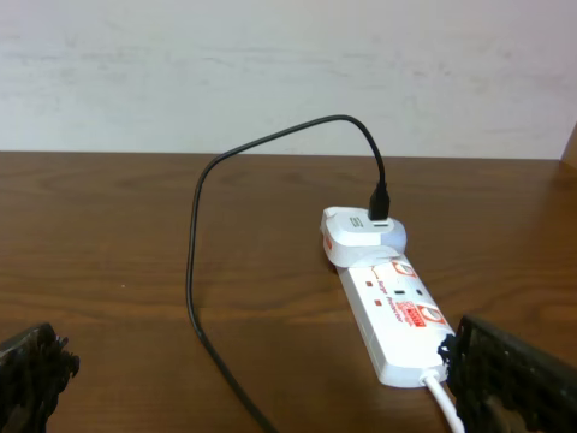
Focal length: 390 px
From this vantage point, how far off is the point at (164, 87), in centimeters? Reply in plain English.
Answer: The distance between the camera and the point at (164, 87) comes out to 55.5 cm.
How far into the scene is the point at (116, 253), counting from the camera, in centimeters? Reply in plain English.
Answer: Relative to the camera, the point at (116, 253) sits at a depth of 37.5 cm.
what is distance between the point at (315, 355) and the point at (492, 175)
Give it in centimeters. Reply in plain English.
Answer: Between the point at (315, 355) and the point at (492, 175), the distance is 46.1 cm.
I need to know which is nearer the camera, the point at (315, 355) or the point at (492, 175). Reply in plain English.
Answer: Looking at the point at (315, 355) and the point at (492, 175), what sits nearer the lens is the point at (315, 355).
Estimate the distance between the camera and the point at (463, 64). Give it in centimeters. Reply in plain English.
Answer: From the viewpoint of this photo, the point at (463, 64) is 61.1 cm away.
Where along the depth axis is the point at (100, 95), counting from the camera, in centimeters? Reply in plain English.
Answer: The point at (100, 95) is at a depth of 54.5 cm.
